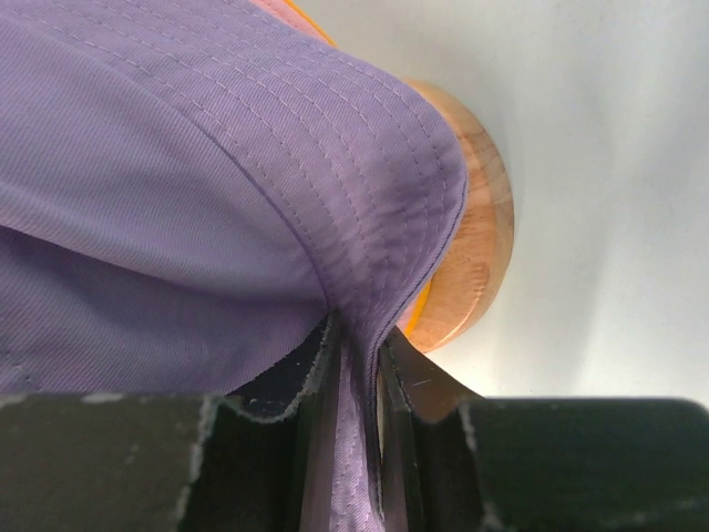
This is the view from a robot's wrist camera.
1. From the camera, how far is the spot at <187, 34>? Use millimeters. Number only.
146
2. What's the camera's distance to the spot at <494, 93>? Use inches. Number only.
8.1
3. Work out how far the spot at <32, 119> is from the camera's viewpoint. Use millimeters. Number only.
131
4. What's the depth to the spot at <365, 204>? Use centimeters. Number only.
14.0
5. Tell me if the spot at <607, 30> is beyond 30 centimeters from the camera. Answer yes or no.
no
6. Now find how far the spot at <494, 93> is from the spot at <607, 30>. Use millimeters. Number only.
50
